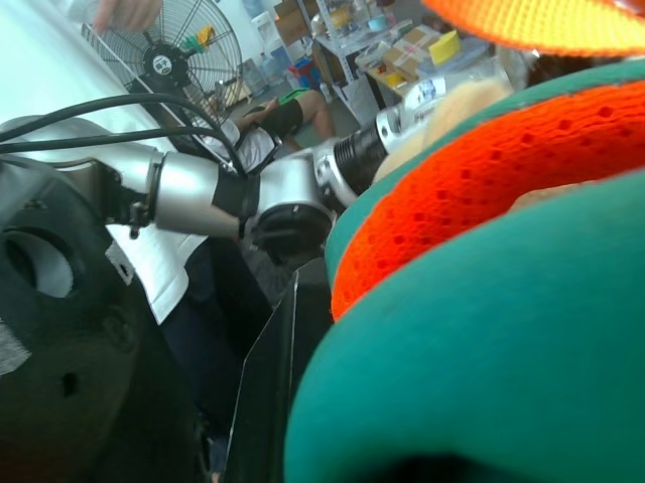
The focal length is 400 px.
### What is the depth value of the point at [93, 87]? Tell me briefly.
Relative to the camera, the point at [93, 87] sits at a depth of 47.9 cm.

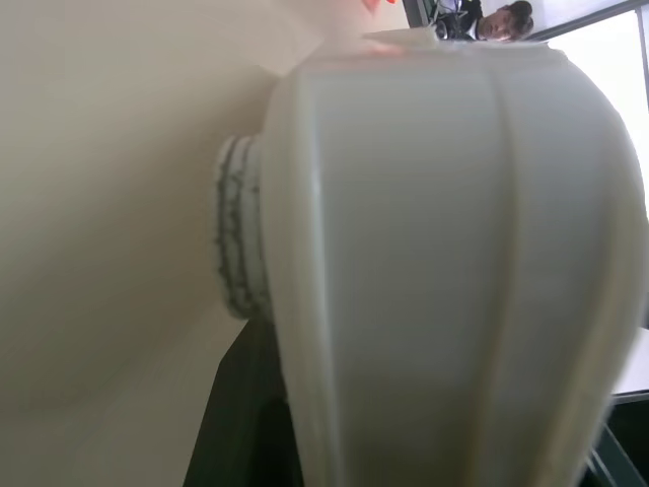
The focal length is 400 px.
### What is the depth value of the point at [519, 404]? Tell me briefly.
Relative to the camera, the point at [519, 404] sits at a depth of 5.3 cm.

